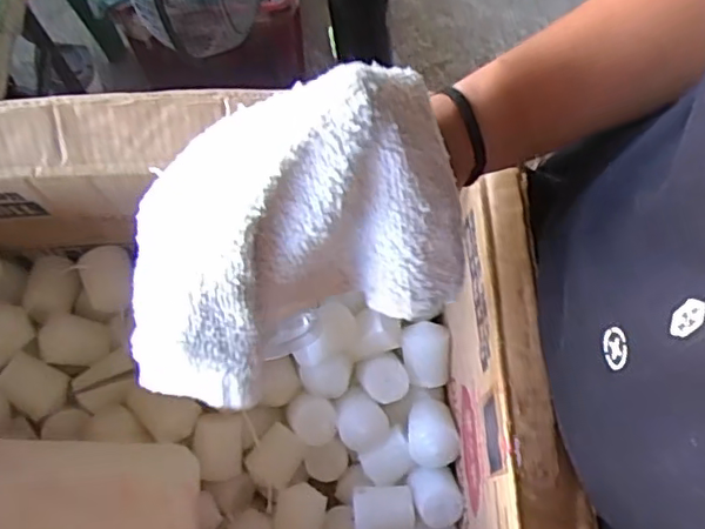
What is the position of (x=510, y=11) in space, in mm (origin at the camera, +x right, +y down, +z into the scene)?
(396, -635, 1736)

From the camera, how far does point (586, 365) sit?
0.997 feet

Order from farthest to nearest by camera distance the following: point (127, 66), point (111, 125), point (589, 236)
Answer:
point (127, 66) → point (111, 125) → point (589, 236)

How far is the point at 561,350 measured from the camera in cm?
34.0

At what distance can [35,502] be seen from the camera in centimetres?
45.5

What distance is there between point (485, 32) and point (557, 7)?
0.191 metres

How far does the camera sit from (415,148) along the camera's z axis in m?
0.268

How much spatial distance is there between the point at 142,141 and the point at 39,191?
78mm

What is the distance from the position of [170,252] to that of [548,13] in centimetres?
157.9

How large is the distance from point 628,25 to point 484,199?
0.118 meters

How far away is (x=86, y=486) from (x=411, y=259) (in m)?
0.305

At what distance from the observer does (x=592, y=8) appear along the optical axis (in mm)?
358

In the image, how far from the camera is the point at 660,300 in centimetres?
25.7

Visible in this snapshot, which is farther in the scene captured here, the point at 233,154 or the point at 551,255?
the point at 551,255

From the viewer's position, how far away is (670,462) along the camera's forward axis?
0.256 metres

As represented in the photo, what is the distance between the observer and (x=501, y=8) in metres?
1.746

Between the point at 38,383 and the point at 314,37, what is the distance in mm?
1313

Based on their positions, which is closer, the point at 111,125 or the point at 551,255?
the point at 551,255

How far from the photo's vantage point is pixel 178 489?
482 millimetres

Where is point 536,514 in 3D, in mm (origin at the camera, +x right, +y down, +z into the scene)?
(93, 126, 350)

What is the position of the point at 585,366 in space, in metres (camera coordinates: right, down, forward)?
(0.103, 0.045, 0.306)

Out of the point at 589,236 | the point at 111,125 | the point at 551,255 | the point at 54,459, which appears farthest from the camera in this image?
the point at 54,459

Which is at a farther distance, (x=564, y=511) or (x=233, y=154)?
(x=564, y=511)
